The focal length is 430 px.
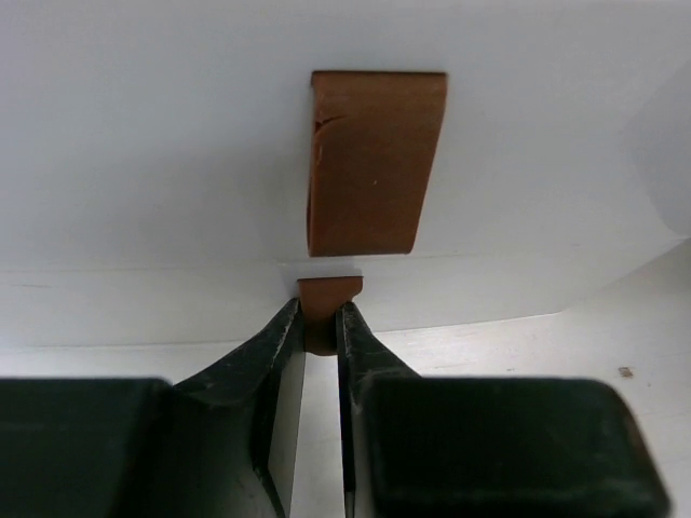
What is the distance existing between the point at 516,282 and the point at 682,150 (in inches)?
2.76

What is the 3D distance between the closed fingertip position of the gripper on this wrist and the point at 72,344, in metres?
0.105

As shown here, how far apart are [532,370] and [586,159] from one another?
123 mm

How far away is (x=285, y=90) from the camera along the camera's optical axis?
0.072 meters

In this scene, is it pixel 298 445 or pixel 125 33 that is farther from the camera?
pixel 298 445

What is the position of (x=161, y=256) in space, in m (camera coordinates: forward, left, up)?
(0.115, 0.048, 0.002)

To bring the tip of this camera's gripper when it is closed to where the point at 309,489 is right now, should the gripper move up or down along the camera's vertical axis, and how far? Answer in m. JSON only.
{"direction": "down", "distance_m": 0.070}

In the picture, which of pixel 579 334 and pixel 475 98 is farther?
pixel 579 334

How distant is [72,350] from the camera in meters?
0.173

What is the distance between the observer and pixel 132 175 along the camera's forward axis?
0.086m

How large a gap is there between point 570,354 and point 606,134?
0.137 meters

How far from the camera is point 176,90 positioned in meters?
0.070

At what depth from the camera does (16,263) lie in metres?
0.112

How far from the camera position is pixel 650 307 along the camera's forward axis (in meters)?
0.212

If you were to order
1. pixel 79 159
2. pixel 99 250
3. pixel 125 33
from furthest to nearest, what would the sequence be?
pixel 99 250 > pixel 79 159 > pixel 125 33

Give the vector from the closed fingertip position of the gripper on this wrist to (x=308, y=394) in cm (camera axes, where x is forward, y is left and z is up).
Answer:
(2.6, 0.7, -3.8)

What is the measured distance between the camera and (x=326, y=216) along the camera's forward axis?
93 millimetres

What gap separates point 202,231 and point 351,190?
0.042 metres

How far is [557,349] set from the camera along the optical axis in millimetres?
197

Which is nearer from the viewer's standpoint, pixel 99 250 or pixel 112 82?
pixel 112 82

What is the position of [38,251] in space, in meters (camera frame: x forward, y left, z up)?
(0.108, 0.077, 0.003)

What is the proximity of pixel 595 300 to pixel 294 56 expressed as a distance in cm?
20.4

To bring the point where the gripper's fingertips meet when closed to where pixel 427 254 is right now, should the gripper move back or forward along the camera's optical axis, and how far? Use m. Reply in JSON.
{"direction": "back", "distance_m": 0.021}

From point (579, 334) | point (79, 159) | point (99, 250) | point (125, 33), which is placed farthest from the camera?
point (579, 334)

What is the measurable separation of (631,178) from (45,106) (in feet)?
0.420

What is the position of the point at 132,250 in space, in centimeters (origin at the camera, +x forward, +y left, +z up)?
(11.1, 5.4, 0.3)

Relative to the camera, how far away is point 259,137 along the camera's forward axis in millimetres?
81
